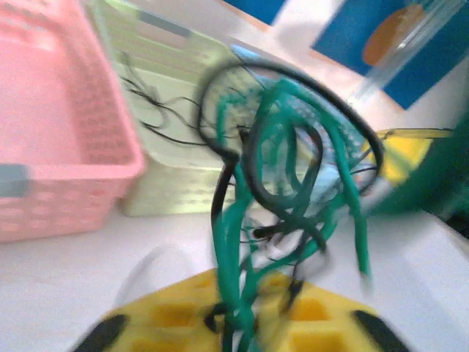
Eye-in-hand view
Q: how much further does the gripper need to advance to be level with the grey strip at x=147, y=17
I need it in metres. Reply in plain English.
A: Depth-wise, along the approach, the grey strip at x=147, y=17 lies in front of the fingers by 0.37 meters.
Q: In the direction the gripper is pointing, how far off is the pink basket at x=70, y=155 in metres? Reply in plain English.
A: Counting only the direction the gripper points, the pink basket at x=70, y=155 is ahead of the jaw tips by 0.17 meters.
Q: how far is the pale green basket at x=171, y=55 in front of gripper along the direction its pointing
I need it in metres. Reply in plain English.
A: Along where the gripper points, the separation between its tips and the pale green basket at x=171, y=55 is 0.41 meters.
Q: What planar nudge makes the fingers point straight at the pale green basket at x=171, y=55 in metres? Reply in plain English.
A: To point right at the pale green basket at x=171, y=55, I need to shift 0.10 meters left and 0.05 meters up.
Q: Need to align with the grey strip at x=147, y=17: what's my horizontal and vertical correction in metres? Reply in plain English.
A: The horizontal and vertical correction to target the grey strip at x=147, y=17 is 0.12 meters left and 0.10 meters up.
Q: Is the pink basket at x=70, y=155 on the left or right of the gripper as seen in the photo? Reply in plain English.
A: Relative to my fingers, the pink basket at x=70, y=155 is on my left.
